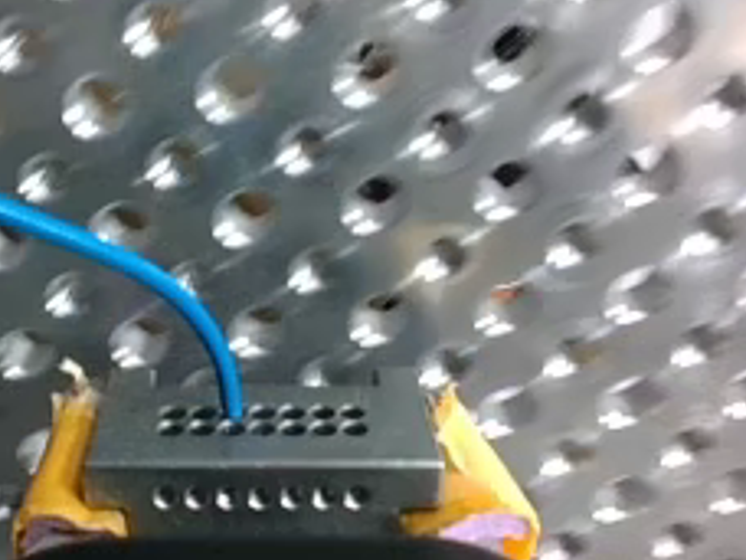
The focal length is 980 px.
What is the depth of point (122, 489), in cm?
11.4
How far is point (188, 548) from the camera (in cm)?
8.3
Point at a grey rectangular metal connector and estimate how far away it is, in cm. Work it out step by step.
Location: (315, 469)
Edges: (93, 451), (436, 451)
Size in pixels = 436 − 93 = 343 px
Real size ≈ 4.0 cm
Distance from the camera = focal length × real size ÷ size in pixels = 980 × 4.0 ÷ 343 = 11.4 cm
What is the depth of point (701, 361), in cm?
16.2
